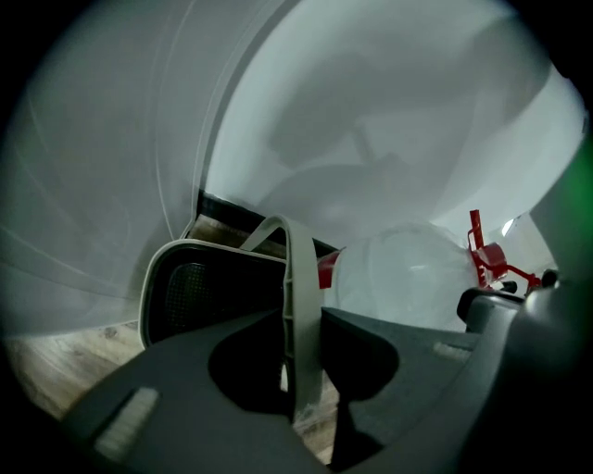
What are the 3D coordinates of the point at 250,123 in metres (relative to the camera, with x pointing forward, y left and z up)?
(0.171, 0.074, 0.172)

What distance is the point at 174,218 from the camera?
18.6 centimetres

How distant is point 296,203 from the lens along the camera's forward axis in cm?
32.8

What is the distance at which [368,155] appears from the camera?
0.213 m

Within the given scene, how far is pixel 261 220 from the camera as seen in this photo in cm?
38.4

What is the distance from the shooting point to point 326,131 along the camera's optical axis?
0.607 ft

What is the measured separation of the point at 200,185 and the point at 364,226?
0.446 metres

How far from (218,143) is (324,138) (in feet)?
0.586

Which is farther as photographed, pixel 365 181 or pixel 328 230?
pixel 328 230

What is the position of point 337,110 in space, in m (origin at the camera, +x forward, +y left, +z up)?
(0.155, -0.055, 0.181)

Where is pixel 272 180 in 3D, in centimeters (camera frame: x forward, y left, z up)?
(26.8, 5.3, 11.5)

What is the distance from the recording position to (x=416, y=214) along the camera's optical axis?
334mm

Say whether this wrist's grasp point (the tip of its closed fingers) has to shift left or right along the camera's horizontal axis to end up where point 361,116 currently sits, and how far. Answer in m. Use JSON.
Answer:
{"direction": "right", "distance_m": 0.084}

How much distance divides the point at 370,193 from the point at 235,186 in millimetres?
299

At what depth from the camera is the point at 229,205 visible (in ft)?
1.054

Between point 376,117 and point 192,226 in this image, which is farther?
point 192,226

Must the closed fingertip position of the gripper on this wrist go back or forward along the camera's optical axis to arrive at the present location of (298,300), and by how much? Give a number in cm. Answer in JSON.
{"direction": "back", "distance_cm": 2.6}

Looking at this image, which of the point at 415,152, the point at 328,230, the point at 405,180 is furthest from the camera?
the point at 328,230

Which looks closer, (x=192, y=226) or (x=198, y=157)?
(x=198, y=157)

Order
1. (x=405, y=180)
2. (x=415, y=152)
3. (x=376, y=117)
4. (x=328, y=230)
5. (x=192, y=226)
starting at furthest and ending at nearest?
1. (x=328, y=230)
2. (x=192, y=226)
3. (x=405, y=180)
4. (x=415, y=152)
5. (x=376, y=117)

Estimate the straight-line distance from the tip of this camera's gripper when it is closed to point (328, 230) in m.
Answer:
0.333

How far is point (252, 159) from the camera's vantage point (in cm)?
22.6

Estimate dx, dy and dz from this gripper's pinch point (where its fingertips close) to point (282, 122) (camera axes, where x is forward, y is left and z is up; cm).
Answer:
(6.3, 3.4, 22.4)

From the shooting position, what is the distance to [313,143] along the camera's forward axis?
0.669ft

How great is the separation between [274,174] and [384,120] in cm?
21.3

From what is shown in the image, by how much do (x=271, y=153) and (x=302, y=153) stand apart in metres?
0.054

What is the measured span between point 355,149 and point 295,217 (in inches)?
8.68
